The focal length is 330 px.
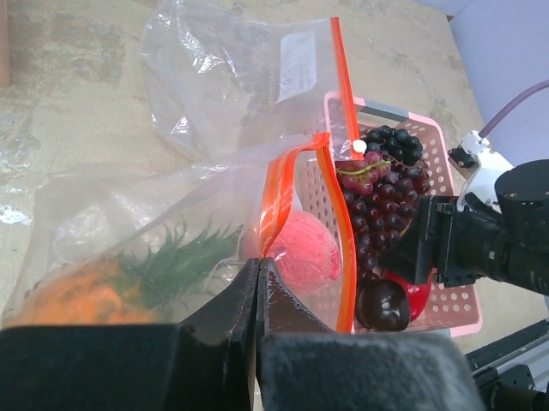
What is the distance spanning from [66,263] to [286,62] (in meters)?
0.376

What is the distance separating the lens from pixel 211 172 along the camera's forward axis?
38.6 cm

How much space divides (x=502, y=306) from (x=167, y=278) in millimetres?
565

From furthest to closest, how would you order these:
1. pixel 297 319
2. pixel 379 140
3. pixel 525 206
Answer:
pixel 379 140
pixel 525 206
pixel 297 319

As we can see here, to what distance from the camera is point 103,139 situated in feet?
1.141

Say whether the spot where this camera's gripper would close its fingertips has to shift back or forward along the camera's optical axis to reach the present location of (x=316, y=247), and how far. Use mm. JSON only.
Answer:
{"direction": "forward", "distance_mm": 93}

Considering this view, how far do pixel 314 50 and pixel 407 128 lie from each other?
0.172 metres

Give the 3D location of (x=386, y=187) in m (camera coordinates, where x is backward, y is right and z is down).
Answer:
(-0.427, 0.138, -0.026)

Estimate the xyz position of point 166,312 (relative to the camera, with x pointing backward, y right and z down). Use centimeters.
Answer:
(-31.9, -10.7, 10.0)

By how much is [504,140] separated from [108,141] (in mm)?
765

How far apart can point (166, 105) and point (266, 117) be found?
0.426 ft

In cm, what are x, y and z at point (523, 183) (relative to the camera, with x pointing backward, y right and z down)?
(-25.5, 18.9, -1.9)

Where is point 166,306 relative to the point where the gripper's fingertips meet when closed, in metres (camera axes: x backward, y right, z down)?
(-0.172, -0.100, 0.070)

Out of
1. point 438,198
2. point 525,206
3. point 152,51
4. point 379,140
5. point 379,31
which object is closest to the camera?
point 525,206

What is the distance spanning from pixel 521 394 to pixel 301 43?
1.943ft

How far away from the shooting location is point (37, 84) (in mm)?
333

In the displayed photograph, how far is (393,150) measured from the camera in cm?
46.9

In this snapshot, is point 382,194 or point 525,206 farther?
point 382,194

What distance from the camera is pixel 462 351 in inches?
19.75

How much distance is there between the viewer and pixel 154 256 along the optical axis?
1.091 feet

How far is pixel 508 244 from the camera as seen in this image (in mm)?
297

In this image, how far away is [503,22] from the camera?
716 millimetres

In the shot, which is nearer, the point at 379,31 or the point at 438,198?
the point at 438,198

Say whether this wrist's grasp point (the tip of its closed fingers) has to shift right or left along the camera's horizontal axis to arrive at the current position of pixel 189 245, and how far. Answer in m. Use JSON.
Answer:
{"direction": "left", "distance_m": 0.085}

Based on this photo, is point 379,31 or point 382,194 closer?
point 382,194

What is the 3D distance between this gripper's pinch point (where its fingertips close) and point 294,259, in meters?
0.089

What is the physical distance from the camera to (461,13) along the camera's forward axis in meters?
0.794
